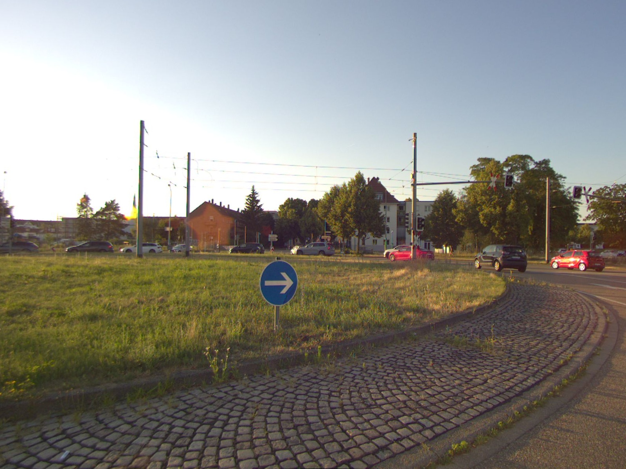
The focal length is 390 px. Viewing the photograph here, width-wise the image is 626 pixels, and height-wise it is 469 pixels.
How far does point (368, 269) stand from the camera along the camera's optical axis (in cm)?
1578

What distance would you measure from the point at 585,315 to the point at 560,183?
2455 inches

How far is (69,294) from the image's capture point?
749 centimetres

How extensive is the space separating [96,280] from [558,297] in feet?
37.7

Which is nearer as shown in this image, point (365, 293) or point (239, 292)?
point (239, 292)

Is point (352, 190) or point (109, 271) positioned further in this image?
point (352, 190)

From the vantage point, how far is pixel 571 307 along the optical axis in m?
8.35

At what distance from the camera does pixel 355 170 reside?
59.5m

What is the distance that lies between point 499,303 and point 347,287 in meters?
3.52

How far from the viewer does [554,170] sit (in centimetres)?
5770

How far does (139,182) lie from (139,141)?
2492 millimetres

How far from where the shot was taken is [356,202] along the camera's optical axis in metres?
56.0

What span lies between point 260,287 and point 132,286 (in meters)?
4.65

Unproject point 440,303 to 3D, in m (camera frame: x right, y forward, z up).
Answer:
(2.60, 7.79, -1.35)

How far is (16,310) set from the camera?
6.12 metres

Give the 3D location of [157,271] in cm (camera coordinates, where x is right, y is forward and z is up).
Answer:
(-463, 1157, -105)

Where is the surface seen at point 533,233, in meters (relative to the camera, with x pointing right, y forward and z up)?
(34.57, 59.48, 0.09)

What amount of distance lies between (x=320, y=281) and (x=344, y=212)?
49.0m

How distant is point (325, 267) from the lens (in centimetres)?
1624

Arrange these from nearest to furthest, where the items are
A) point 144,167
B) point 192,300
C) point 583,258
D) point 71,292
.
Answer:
point 192,300
point 71,292
point 144,167
point 583,258

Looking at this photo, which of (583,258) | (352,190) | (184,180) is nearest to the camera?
(583,258)

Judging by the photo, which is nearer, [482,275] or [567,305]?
[567,305]

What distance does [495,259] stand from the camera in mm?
22951
